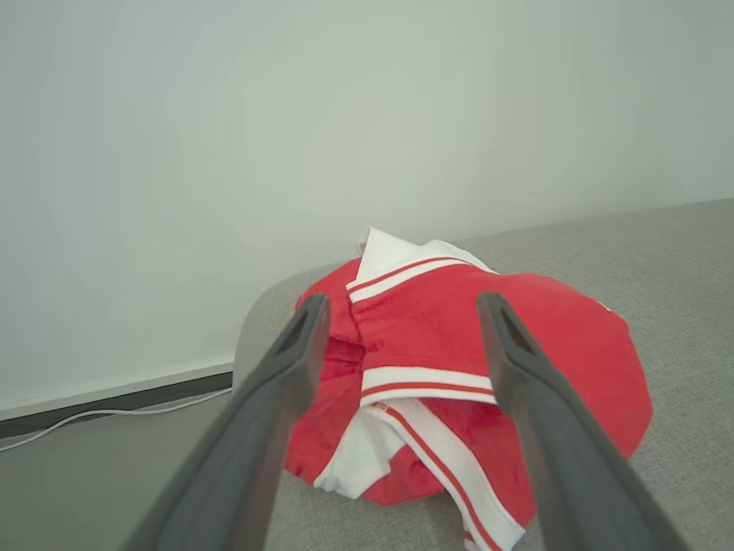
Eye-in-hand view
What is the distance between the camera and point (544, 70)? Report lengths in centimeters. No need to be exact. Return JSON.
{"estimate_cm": 49}
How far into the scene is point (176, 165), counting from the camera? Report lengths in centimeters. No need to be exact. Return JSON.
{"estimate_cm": 50}
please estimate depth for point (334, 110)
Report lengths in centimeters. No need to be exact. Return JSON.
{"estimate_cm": 50}
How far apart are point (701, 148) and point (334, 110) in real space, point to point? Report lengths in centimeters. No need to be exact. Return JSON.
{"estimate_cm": 59}
